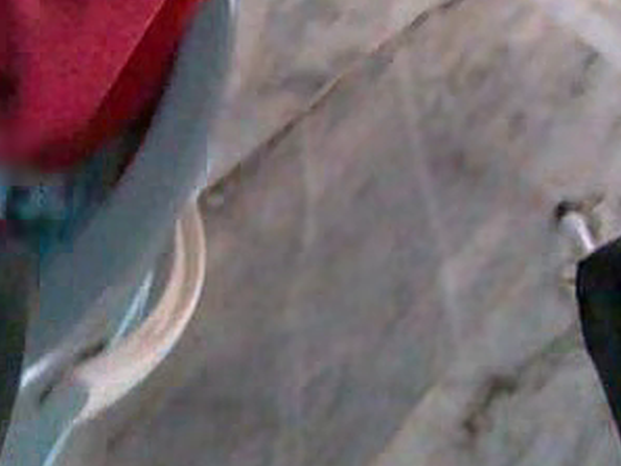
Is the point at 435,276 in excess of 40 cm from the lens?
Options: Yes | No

Yes

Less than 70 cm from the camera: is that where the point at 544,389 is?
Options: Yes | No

No

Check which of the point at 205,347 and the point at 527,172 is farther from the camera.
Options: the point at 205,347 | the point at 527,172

the point at 527,172

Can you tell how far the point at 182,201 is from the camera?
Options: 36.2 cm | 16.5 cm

16.5 cm

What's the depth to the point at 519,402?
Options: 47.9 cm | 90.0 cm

90.0 cm

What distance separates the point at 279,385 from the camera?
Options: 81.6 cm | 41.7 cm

81.6 cm

